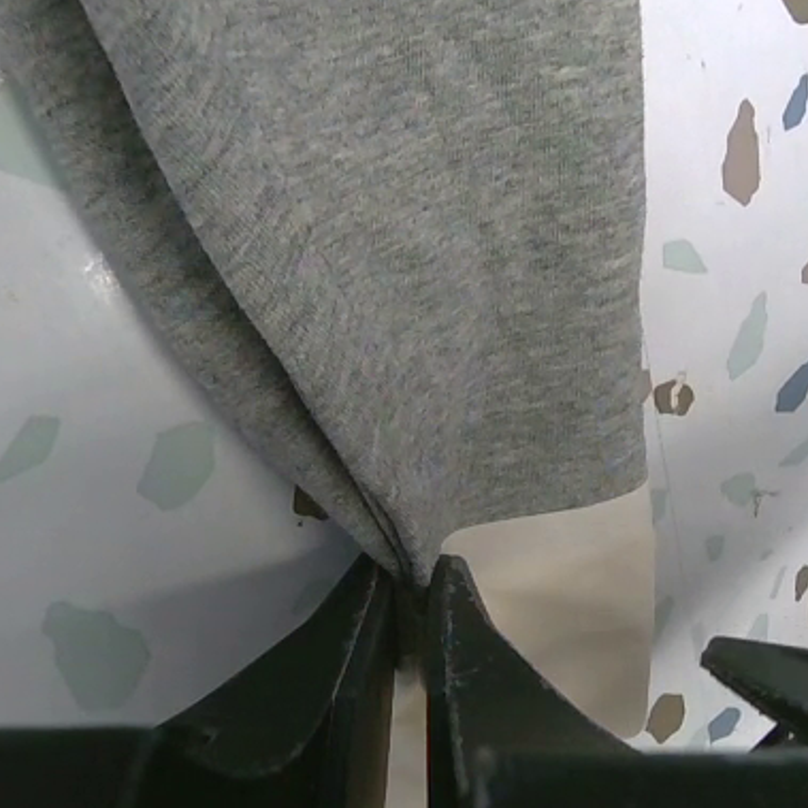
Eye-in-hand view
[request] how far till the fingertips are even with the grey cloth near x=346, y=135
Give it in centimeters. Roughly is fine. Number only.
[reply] 3
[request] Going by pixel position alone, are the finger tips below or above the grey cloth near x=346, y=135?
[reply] below
